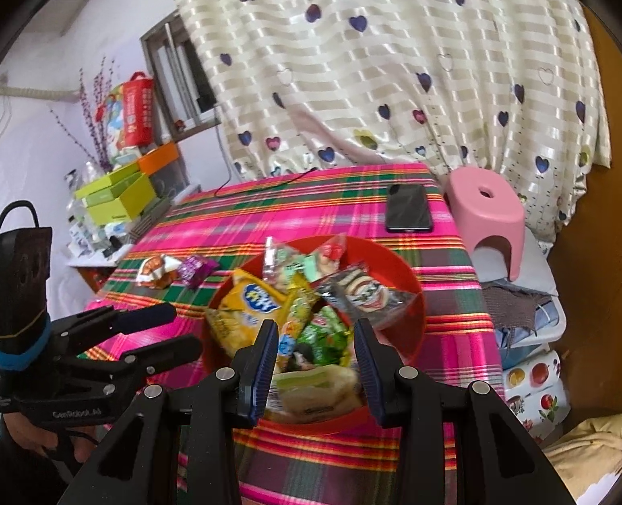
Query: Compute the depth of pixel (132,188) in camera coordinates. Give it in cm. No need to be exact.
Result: 61 cm
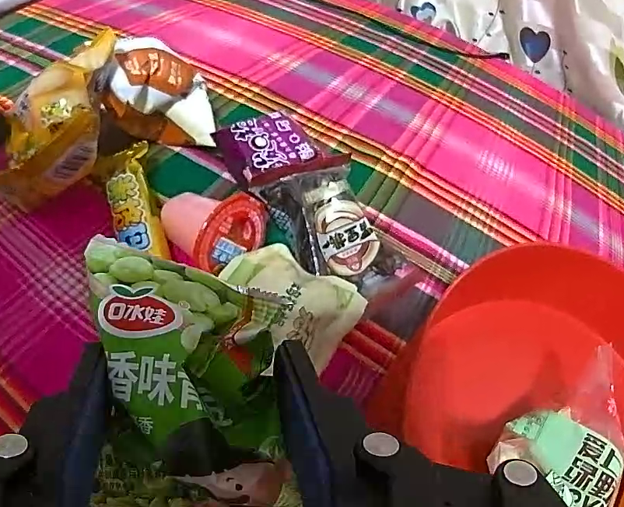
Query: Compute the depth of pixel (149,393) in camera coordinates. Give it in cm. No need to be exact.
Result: 10 cm
